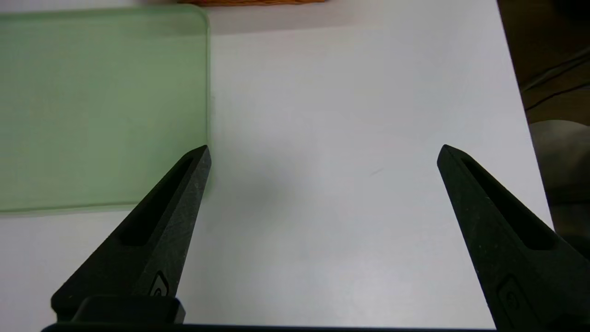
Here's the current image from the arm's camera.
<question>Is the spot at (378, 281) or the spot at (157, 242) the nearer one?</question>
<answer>the spot at (157, 242)</answer>
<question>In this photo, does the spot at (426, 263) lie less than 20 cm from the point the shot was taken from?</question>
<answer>nope</answer>
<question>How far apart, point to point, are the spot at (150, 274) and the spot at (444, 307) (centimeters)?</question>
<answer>35.5 cm</answer>
